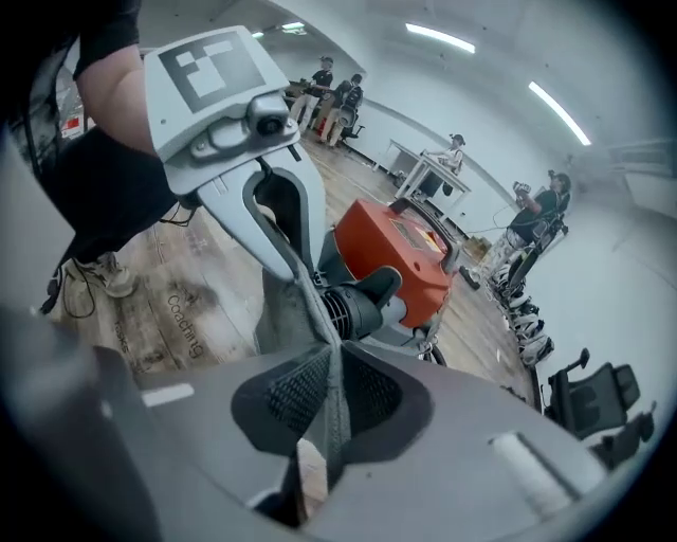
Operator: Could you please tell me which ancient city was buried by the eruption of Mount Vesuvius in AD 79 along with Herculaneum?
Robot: Pompeii
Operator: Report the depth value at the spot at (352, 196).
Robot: 145 cm.
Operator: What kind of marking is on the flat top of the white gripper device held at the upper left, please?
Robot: A black-and-white square marker
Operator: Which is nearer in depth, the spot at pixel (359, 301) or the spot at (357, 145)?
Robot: The spot at pixel (359, 301).
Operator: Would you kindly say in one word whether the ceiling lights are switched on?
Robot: Yes
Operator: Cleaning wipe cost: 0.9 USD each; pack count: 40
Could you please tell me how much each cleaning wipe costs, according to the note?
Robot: Each cleaning wipe costs 0.9 USD.
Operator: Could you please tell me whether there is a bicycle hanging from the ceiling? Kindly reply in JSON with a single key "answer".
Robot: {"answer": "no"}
